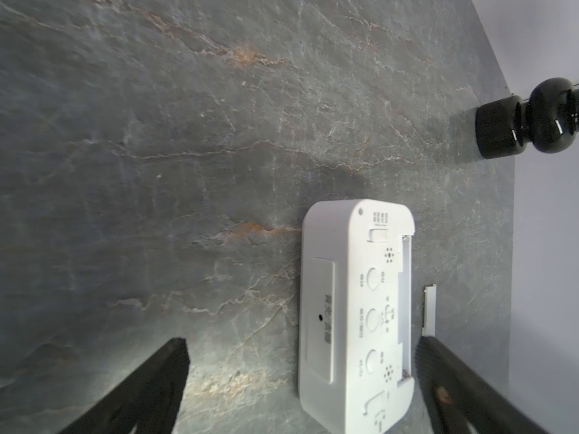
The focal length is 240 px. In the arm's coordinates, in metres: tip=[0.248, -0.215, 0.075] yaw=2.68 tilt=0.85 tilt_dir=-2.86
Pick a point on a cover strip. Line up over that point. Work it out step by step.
Cover strip: pixel (430, 310)
Going straight down, the gripper lands at: (229, 313)
Gap right in the image ≈ 0.247 m
Gap up in the image ≈ -0.045 m
Image right, in the arm's axes = (cos(yaw), sin(yaw)) = (cos(2.68), sin(2.68)) = (-0.895, 0.445)
Image up, in the arm's axes = (-sin(yaw), cos(yaw)) = (-0.445, -0.895)
Move = gap right * image right + gap up * image up = 0.247 * (-0.895, 0.445) + (-0.045) * (-0.445, -0.895) = (-0.201, 0.150) m
Goal = tip + move = (0.248, -0.215) + (-0.201, 0.150) = (0.047, -0.065) m
Distance to move = sqrt((-0.201)^2 + 0.150^2) = 0.251 m
Lined up before the move (within 0.02 m)? 0.251 >= 0.02, so no
